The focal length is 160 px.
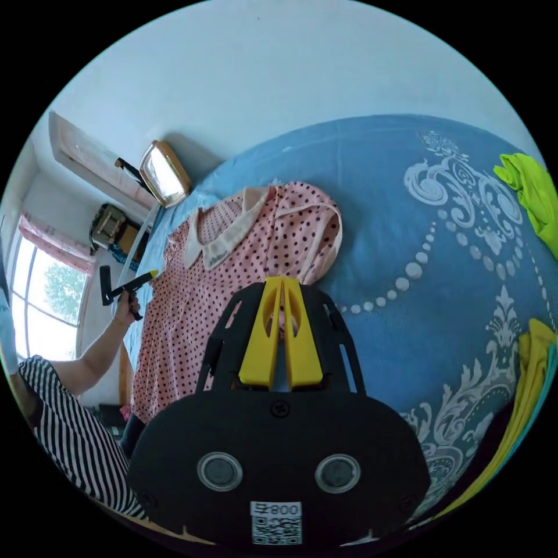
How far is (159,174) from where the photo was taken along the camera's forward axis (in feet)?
1.969

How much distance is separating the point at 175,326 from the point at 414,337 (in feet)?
1.363

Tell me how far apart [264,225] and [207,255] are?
15.4 cm

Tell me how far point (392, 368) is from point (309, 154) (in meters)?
0.406

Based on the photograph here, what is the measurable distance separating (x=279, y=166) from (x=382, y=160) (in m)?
0.229

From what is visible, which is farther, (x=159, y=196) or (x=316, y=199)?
(x=159, y=196)

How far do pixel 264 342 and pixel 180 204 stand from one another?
0.900 m

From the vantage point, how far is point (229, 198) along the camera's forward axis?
0.386 m

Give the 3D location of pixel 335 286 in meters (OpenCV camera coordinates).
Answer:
(0.062, 0.003, 0.184)

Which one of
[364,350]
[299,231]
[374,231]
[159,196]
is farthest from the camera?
[159,196]

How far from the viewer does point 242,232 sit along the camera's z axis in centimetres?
29.7

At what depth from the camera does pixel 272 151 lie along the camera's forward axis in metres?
0.376

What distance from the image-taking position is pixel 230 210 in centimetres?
35.8

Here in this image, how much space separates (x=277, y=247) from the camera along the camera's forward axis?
23.8 cm

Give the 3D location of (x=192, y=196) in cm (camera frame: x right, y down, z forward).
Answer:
(-40.3, -39.5, 61.4)

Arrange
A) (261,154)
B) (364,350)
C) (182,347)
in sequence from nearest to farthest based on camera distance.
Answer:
(364,350) < (182,347) < (261,154)

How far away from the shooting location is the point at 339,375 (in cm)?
5.9

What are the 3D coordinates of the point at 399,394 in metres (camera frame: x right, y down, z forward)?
(0.113, 0.107, 0.109)

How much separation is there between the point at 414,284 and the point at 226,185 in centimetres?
53.6

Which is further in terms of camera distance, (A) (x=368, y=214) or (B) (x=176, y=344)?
(B) (x=176, y=344)

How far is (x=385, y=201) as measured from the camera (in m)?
0.181

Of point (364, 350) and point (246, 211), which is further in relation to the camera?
point (246, 211)

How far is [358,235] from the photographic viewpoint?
18.8 cm
